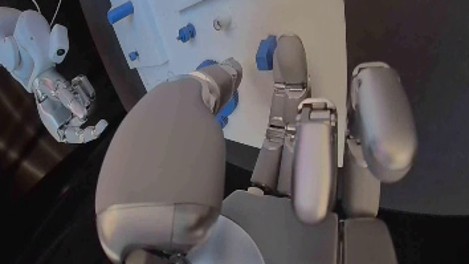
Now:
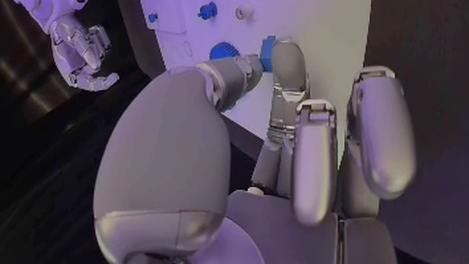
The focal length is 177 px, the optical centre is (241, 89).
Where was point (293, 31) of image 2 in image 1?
[272, 27]
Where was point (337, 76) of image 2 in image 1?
[322, 58]
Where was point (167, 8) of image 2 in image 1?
[146, 42]
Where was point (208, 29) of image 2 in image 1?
[189, 51]
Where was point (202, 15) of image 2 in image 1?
[181, 38]
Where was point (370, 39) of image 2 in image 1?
[347, 12]
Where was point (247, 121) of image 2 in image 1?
[242, 134]
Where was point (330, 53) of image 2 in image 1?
[312, 38]
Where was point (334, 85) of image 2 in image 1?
[321, 69]
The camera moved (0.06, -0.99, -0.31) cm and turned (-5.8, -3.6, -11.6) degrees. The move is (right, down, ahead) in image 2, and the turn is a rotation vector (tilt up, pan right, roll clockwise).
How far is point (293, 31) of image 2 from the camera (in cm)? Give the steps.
Same point in image 1: (272, 27)
Lens distortion: too large to triangulate
Depth ≈ 14.0 cm
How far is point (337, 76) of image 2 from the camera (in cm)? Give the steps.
Same point in image 1: (322, 58)
Lens distortion: too large to triangulate
Depth ≈ 13.0 cm
